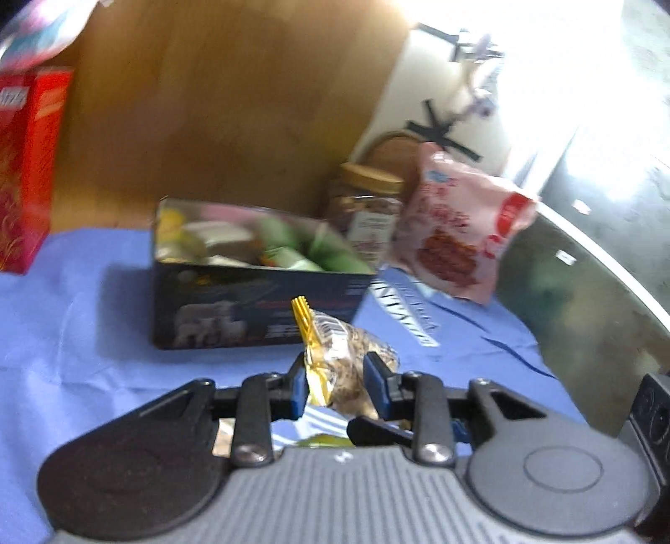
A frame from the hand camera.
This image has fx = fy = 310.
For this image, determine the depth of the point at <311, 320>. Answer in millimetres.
166 millimetres.
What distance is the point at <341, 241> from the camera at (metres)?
0.357 metres.
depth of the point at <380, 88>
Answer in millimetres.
393 millimetres.
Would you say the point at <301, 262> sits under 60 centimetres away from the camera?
Yes.
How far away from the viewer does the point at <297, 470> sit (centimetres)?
5.3 centimetres.
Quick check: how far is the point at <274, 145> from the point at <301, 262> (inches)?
6.9 inches.
